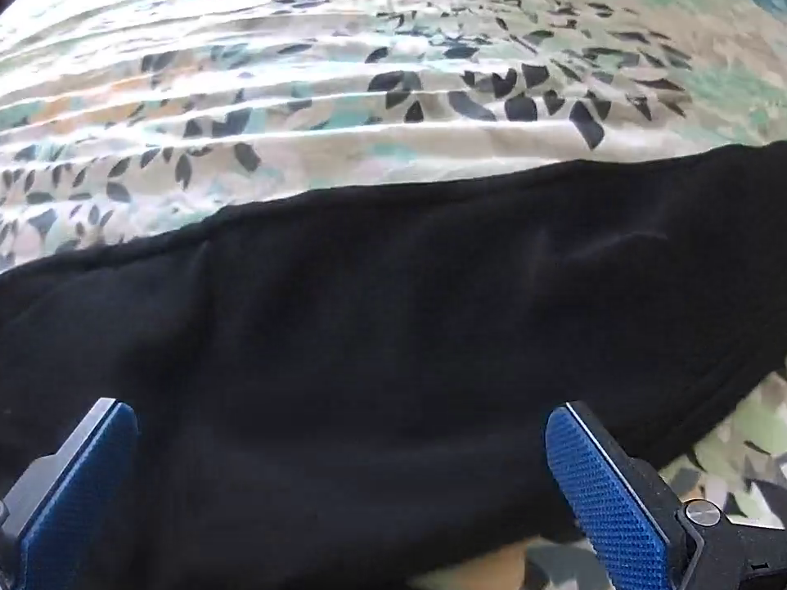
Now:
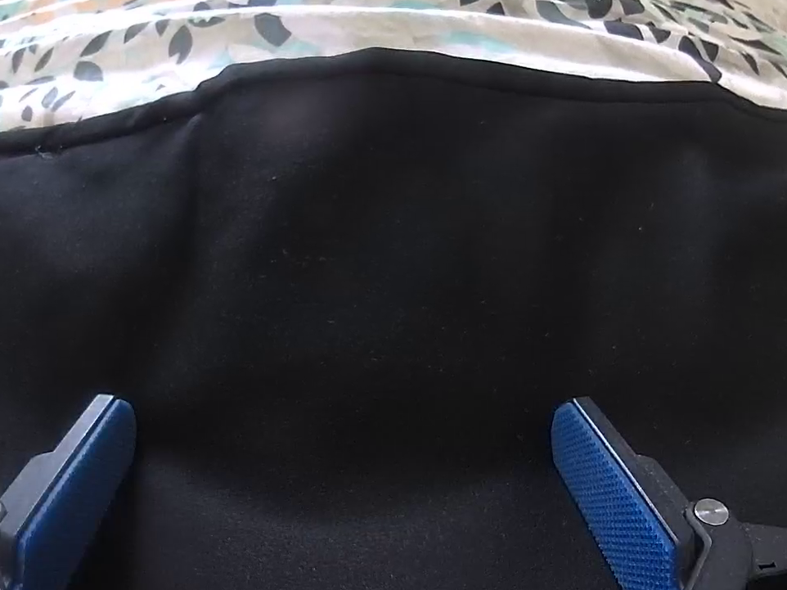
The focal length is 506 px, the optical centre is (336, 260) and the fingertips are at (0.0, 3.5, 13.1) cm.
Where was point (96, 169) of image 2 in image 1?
[145, 279]
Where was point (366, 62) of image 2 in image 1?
[312, 200]
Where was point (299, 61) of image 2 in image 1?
[269, 204]
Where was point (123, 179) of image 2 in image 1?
[164, 286]
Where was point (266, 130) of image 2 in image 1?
[254, 251]
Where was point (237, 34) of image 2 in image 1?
[223, 163]
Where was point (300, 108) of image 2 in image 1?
[275, 235]
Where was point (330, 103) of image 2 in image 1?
[289, 234]
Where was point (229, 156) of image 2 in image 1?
[231, 269]
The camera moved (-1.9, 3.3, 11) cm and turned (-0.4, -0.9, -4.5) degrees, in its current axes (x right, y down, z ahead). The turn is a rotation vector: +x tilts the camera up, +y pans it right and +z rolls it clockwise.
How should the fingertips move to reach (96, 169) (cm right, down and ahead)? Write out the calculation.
Match in image 1: (145, 279)
Lens distortion: too large to triangulate
Estimated depth ≈ 15.1 cm
Right of the camera ≈ -7.9 cm
Down from the camera ≈ -3.0 cm
Offset = (right, down, depth) - fingertips = (-7.9, -3.0, 15.1) - (0.0, 3.5, 13.1) = (-7.9, -6.5, 2.0) cm
Between the fingers? no
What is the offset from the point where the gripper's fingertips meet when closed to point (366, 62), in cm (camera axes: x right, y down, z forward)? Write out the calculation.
Match in image 1: (312, 200)
Lens distortion: too large to triangulate
Estimated depth ≈ 17.4 cm
Right of the camera ≈ 1.1 cm
Down from the camera ≈ -7.2 cm
Offset = (right, down, depth) - fingertips = (1.1, -7.2, 17.4) - (0.0, 3.5, 13.1) = (1.1, -10.7, 4.3) cm
Between the fingers? no
